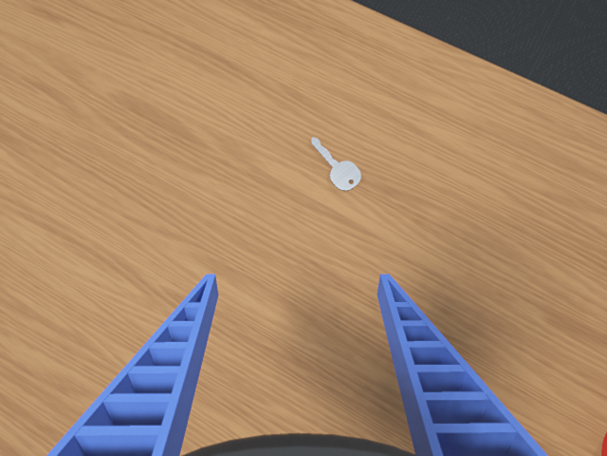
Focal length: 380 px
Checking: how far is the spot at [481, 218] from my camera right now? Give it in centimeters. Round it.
Approx. 28 cm.

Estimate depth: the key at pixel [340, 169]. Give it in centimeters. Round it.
Approx. 29 cm.

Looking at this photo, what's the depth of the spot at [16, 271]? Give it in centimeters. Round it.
Approx. 29 cm.

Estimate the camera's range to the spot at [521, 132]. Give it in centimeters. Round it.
Approx. 30 cm.

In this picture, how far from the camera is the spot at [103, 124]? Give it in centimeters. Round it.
Approx. 31 cm.

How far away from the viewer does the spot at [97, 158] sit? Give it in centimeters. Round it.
Approx. 31 cm.

